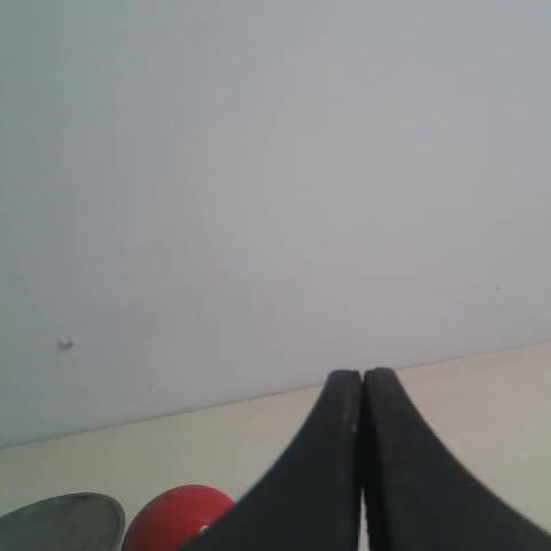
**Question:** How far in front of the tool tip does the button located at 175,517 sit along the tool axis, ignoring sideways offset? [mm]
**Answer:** 219 millimetres or so.

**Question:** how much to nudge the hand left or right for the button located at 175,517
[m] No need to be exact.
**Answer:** Roughly 0.13 metres to the left for the button located at 175,517.

